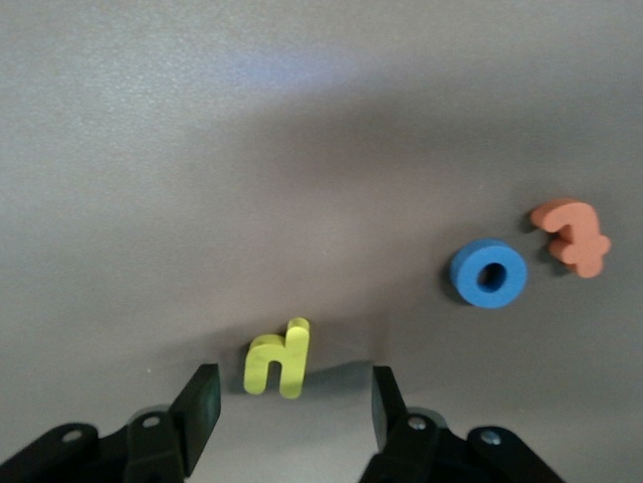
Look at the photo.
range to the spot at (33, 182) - 5 inches
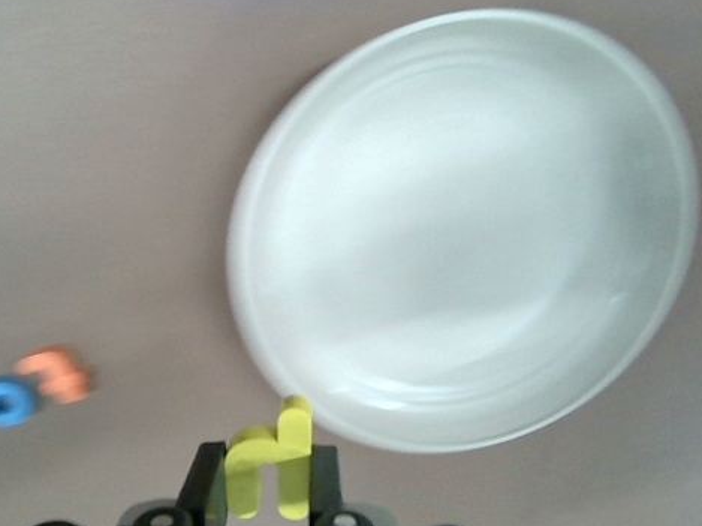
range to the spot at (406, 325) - 11 inches
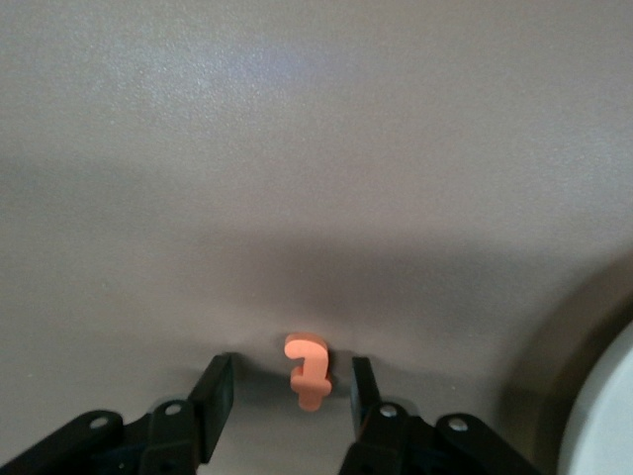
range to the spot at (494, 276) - 6 inches
